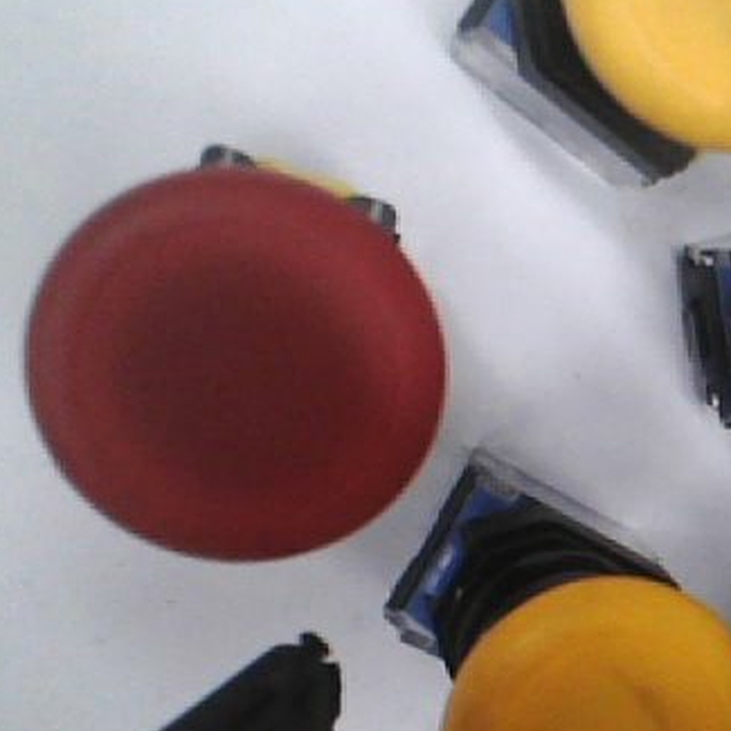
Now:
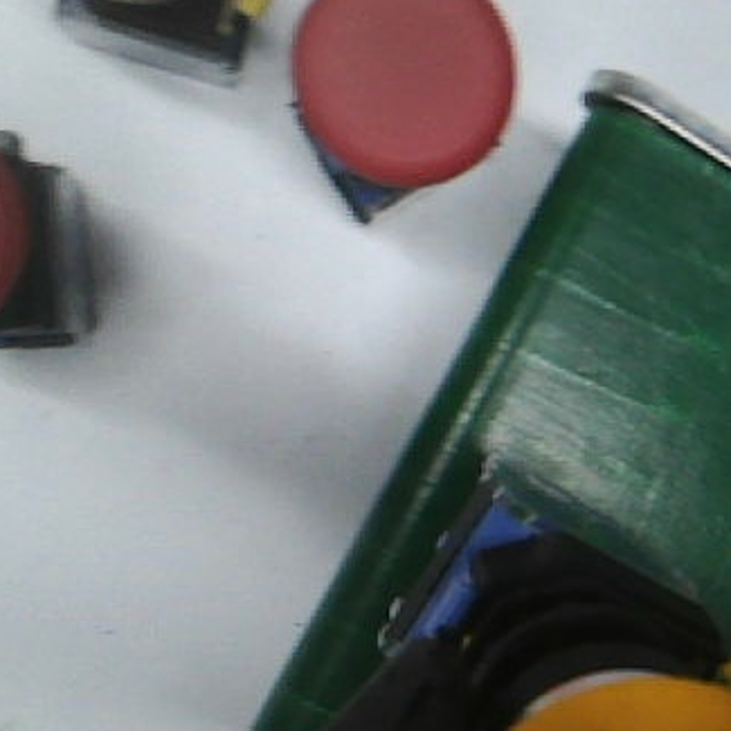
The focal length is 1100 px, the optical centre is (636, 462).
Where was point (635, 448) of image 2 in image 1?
out of view
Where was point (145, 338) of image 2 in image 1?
hidden
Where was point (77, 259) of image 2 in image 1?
hidden
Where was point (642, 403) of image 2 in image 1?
out of view
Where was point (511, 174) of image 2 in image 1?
out of view
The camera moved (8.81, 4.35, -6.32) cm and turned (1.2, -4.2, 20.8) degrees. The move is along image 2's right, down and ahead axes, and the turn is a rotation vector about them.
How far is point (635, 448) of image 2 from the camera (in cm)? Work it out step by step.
In image 1: out of view, so can't triangulate
Estimated depth ≈ 21.2 cm
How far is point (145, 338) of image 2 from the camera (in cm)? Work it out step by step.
In image 1: hidden, so can't triangulate
Estimated depth ≈ 25.3 cm
